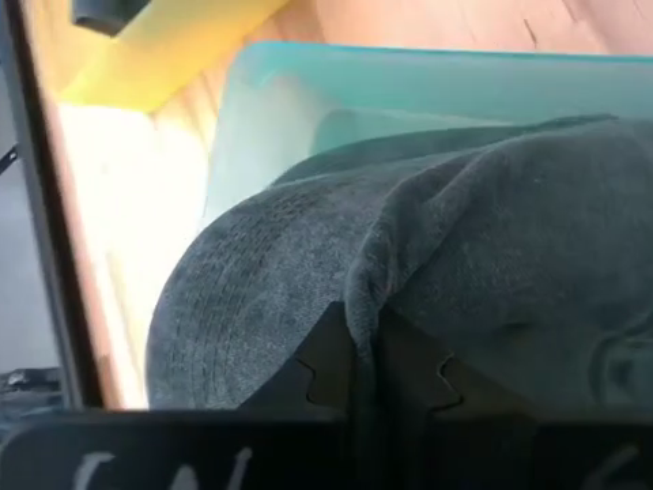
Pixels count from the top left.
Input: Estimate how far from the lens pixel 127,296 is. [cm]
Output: 34.1 cm.
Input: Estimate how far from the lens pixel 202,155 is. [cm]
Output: 30.6 cm.
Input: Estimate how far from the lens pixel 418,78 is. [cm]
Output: 23.0 cm.
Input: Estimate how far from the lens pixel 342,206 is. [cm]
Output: 12.0 cm.
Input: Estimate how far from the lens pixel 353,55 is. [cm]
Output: 24.8 cm.
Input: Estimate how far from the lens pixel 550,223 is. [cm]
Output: 11.9 cm.
